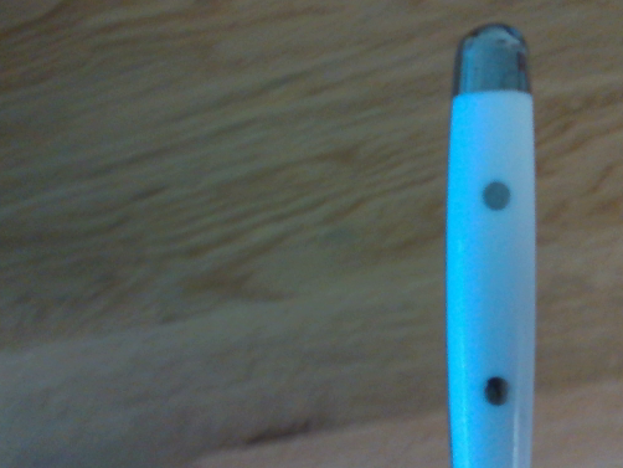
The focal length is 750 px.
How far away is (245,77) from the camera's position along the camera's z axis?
0.797ft

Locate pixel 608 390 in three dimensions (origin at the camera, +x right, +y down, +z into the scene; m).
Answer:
(0.087, 0.046, 0.223)

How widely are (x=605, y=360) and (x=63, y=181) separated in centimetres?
17.6

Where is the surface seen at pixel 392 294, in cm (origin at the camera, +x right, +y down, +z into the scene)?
(2.5, 1.9, 23.2)

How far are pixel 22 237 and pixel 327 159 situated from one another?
0.332 feet

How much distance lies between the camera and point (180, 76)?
0.804 feet

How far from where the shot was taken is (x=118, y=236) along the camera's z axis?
241 millimetres

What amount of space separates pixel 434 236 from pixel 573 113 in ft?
0.186

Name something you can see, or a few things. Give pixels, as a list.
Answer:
- whitish handle [494,304]

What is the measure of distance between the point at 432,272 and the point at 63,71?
0.446 feet

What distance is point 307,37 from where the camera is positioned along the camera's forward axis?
242 mm

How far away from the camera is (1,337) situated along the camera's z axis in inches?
9.44

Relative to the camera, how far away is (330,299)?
233 mm

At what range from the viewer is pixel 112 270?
9.45 inches

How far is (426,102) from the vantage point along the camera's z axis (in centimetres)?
23.7
